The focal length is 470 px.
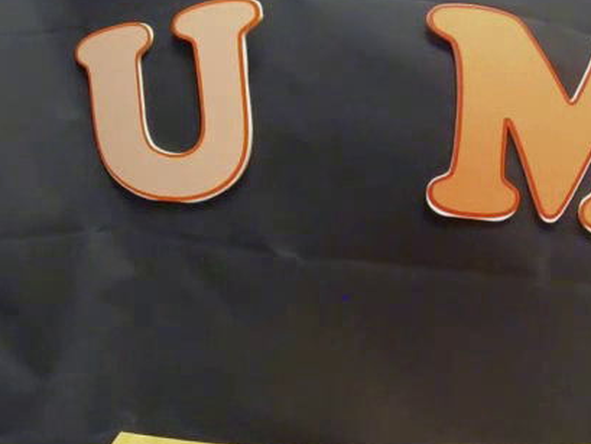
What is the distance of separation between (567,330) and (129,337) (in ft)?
2.17

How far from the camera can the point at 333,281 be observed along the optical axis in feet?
1.96

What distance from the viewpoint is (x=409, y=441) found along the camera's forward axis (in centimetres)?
61.3

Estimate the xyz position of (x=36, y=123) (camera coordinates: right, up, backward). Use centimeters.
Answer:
(-37.3, 18.4, -60.4)

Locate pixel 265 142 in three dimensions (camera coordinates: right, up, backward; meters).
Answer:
(-0.036, 0.116, -0.586)

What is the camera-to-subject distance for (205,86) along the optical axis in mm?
584

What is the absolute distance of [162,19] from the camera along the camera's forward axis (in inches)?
23.23

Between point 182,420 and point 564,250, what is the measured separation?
631mm

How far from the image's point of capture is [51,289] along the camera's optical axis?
61.3 cm

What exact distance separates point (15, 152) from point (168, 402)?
0.50m

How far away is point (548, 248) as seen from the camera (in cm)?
55.8

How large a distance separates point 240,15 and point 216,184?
266 mm

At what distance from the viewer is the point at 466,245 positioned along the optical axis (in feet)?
1.87

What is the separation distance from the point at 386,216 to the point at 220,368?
33.8 cm

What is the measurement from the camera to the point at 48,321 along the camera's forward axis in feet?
2.00

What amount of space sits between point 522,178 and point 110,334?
639mm

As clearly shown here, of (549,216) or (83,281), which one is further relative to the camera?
(83,281)

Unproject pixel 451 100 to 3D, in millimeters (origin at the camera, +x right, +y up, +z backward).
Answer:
(199, 177, -544)

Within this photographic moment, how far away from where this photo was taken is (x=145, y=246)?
0.64 meters

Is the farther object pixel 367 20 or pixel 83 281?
pixel 83 281
